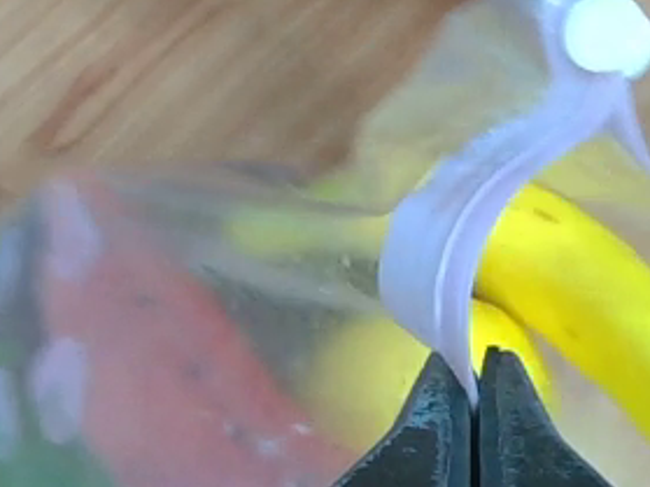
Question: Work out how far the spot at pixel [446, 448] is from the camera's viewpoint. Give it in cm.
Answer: 10.1

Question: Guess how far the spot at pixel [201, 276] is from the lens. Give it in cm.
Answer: 41.5

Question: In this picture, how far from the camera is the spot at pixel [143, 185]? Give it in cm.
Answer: 44.7

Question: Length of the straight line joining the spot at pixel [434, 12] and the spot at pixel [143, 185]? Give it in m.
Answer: 0.169

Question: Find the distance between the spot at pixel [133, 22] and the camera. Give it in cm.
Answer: 47.9

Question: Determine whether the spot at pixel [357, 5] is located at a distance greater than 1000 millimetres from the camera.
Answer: No

